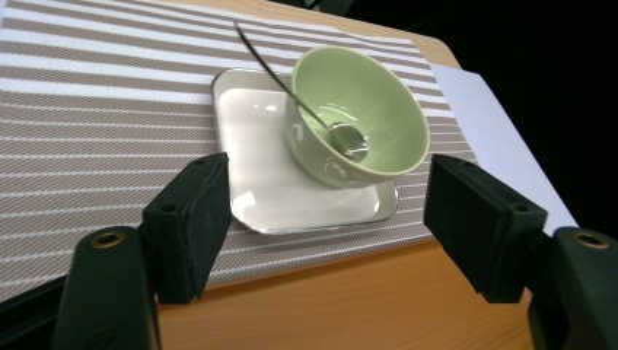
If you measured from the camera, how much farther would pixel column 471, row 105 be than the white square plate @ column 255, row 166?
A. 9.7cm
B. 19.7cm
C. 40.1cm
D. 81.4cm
B
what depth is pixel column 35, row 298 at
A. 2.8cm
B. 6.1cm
B
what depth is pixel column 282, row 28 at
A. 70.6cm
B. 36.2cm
B
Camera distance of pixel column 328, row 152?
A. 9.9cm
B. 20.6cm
B
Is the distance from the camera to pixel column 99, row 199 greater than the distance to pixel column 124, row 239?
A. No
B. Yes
B
